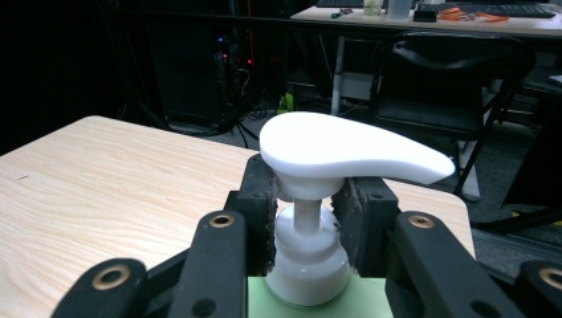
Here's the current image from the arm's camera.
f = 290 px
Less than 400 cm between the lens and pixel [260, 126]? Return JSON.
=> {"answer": true}
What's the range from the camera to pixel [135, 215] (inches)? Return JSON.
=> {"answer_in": 16.3}
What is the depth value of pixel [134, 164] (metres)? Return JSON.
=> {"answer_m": 0.518}
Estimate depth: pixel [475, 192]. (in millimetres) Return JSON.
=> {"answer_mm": 1344}
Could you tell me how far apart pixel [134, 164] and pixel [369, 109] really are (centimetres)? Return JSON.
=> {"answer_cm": 96.0}
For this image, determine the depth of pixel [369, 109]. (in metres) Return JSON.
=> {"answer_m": 1.205}
